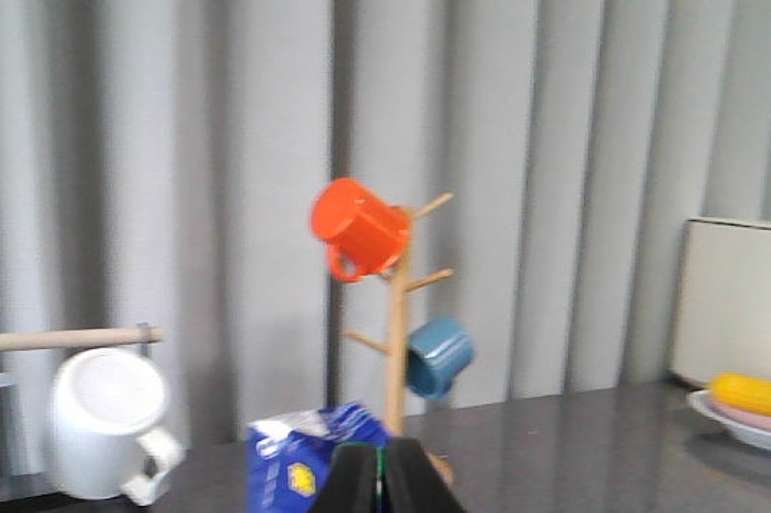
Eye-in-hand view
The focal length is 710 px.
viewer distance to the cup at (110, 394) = 48.9 cm
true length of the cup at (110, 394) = 10.9 cm
